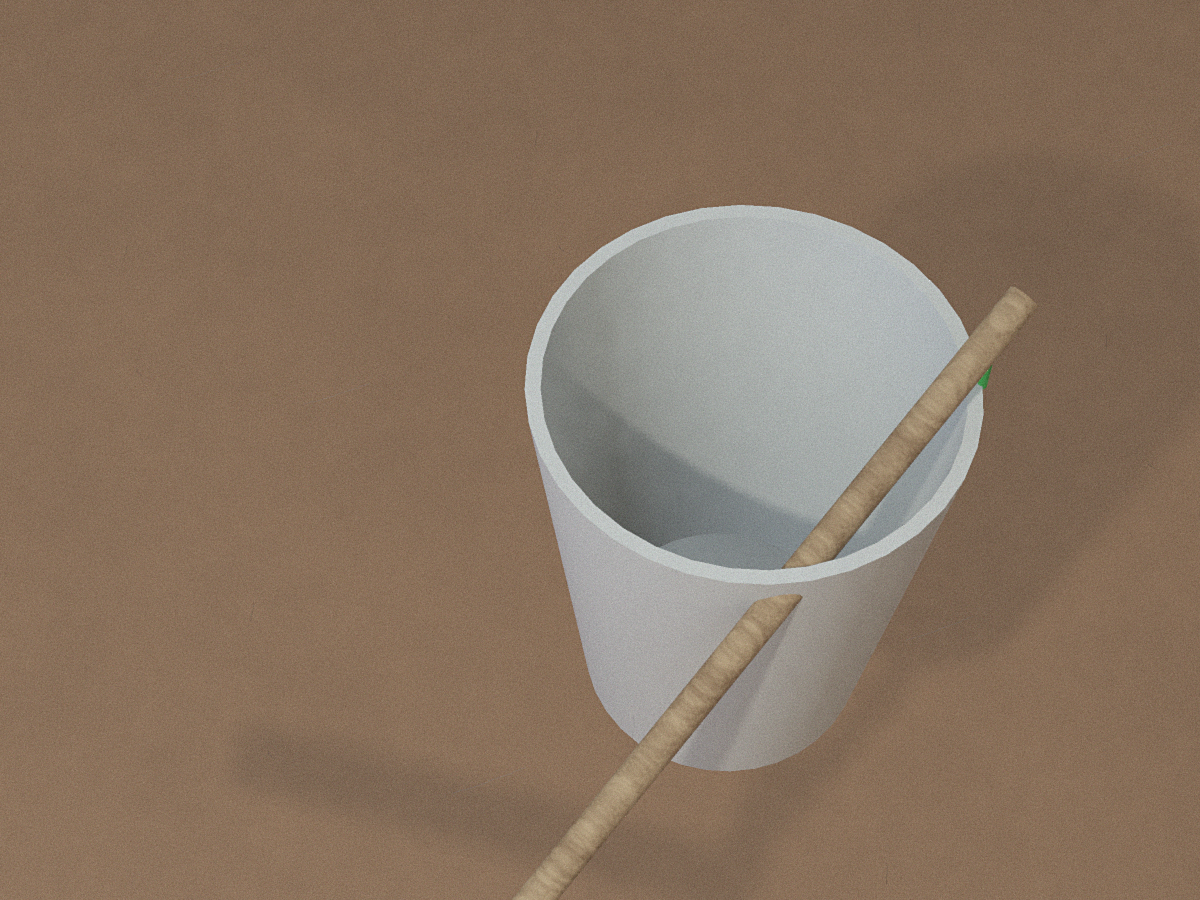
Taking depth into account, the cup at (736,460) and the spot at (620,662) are 0.06 m apart.
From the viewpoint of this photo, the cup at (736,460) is 0.56 m away.
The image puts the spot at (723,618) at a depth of 0.47 m.
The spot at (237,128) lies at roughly 1.06 m from the camera.
